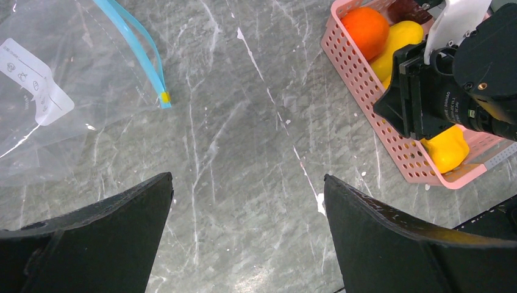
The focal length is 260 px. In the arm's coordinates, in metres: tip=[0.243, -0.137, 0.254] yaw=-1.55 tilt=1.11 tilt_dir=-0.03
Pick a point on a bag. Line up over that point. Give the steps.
Bag: pixel (54, 106)
Spot straight below the gripper: (235, 195)
Gap right in the image ~ -0.193 m
Gap up in the image ~ 0.082 m
Image right, in the arm's axes = (cos(yaw), sin(yaw)) = (cos(-1.55), sin(-1.55)) = (0.021, -1.000)
Image up, in the arm's axes = (-sin(yaw), cos(yaw)) = (1.000, 0.021)
Move = gap right * image right + gap up * image up = -0.193 * (0.021, -1.000) + 0.082 * (1.000, 0.021) = (0.078, 0.195) m
New position = tip + move = (0.243, -0.137) + (0.078, 0.195) = (0.321, 0.058) m
Length of the move = sqrt(0.078**2 + 0.195**2) = 0.210 m
Lined up before moving (within 0.02 m)? 0.210 >= 0.02, so no
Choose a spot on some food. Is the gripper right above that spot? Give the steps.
Food: pixel (367, 25)
Spot straight below the gripper: (235, 195)
Gap right in the image ~ 0.171 m
Gap up in the image ~ 0.228 m
Image right, in the arm's axes = (cos(yaw), sin(yaw)) = (cos(-1.55), sin(-1.55)) = (0.021, -1.000)
Image up, in the arm's axes = (-sin(yaw), cos(yaw)) = (1.000, 0.021)
Move = gap right * image right + gap up * image up = 0.171 * (0.021, -1.000) + 0.228 * (1.000, 0.021) = (0.232, -0.166) m
New position = tip + move = (0.243, -0.137) + (0.232, -0.166) = (0.475, -0.303) m
Length of the move = sqrt(0.232**2 + (-0.166)**2) = 0.285 m
Lined up (within 0.02 m)? 0.285 >= 0.02, so no
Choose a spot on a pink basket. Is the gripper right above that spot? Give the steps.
Pink basket: pixel (406, 151)
Spot straight below the gripper: (235, 195)
Gap right in the image ~ 0.235 m
Gap up in the image ~ 0.063 m
Image right, in the arm's axes = (cos(yaw), sin(yaw)) = (cos(-1.55), sin(-1.55)) = (0.021, -1.000)
Image up, in the arm's axes = (-sin(yaw), cos(yaw)) = (1.000, 0.021)
Move = gap right * image right + gap up * image up = 0.235 * (0.021, -1.000) + 0.063 * (1.000, 0.021) = (0.068, -0.234) m
New position = tip + move = (0.243, -0.137) + (0.068, -0.234) = (0.311, -0.371) m
Length of the move = sqrt(0.068**2 + (-0.234)**2) = 0.244 m
Lined up (within 0.02 m)? 0.244 >= 0.02, so no
